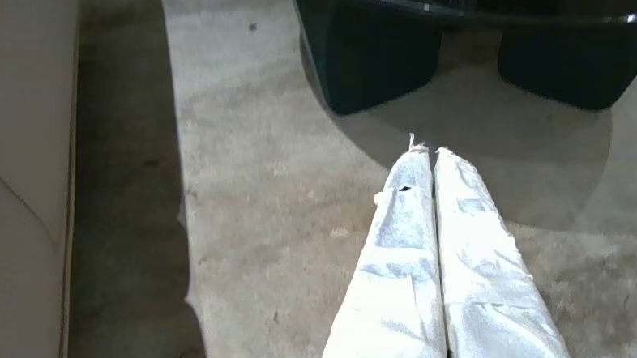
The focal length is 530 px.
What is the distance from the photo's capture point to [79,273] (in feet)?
2.751

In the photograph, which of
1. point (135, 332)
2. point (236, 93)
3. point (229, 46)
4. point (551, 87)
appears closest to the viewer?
point (135, 332)

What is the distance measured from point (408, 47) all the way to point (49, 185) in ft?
1.944

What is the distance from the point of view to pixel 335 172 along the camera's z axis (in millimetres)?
930

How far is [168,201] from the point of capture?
3.006ft

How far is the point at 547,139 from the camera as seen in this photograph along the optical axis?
0.943 metres

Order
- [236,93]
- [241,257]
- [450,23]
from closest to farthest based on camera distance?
[450,23] → [241,257] → [236,93]

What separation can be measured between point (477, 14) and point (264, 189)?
0.518 meters

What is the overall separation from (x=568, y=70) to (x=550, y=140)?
0.432 feet

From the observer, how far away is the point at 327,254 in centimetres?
82.6

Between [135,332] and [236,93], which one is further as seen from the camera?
[236,93]

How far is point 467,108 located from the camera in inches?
39.55

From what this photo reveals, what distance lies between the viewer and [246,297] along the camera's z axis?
2.595 ft

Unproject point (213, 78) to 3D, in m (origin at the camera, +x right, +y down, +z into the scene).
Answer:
(-0.210, -0.204, 1.111)

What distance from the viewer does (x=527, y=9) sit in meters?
0.495

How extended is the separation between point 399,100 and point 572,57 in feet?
1.077

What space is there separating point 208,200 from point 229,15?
529 mm

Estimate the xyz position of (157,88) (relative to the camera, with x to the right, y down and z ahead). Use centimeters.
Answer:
(-31.6, -17.9, 109.8)

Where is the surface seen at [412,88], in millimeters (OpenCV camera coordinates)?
(186, -177, 1030)

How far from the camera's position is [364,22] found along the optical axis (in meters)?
0.834

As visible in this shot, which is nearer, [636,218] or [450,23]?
[450,23]

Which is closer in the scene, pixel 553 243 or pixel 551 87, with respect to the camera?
pixel 553 243

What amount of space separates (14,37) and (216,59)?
19.82 inches
